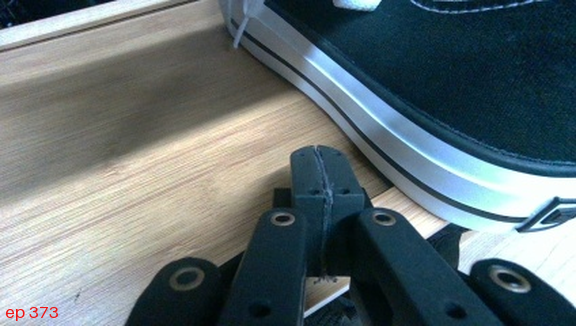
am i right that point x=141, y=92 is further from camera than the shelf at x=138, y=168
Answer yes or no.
Yes
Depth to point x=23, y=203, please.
11.2 cm
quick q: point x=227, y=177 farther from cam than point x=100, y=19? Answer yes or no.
No
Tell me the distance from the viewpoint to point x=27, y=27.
17.7 cm
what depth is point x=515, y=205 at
9.0 cm
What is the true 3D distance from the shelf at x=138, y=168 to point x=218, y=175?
3.4 cm
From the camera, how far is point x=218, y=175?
11.9 cm
